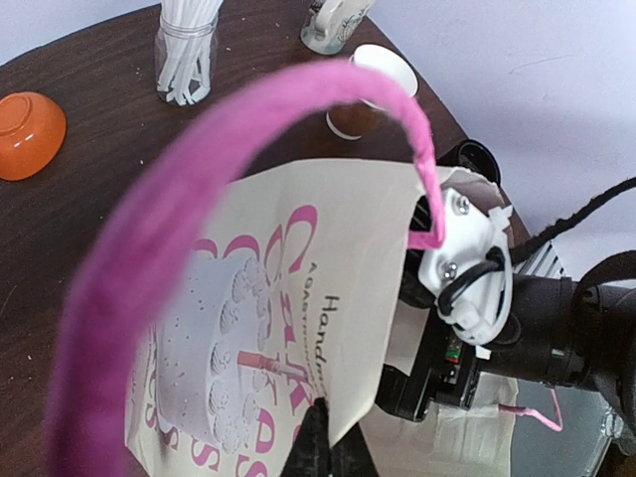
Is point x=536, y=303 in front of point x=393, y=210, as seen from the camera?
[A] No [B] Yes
A
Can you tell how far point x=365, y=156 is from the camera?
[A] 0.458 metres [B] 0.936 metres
A
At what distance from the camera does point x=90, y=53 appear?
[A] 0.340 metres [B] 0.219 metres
A
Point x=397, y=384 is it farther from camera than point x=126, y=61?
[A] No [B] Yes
A
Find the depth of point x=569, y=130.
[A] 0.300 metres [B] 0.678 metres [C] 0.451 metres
C
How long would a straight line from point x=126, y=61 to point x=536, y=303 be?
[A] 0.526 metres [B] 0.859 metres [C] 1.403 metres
A
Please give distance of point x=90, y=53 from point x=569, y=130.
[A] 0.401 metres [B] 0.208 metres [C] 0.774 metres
C
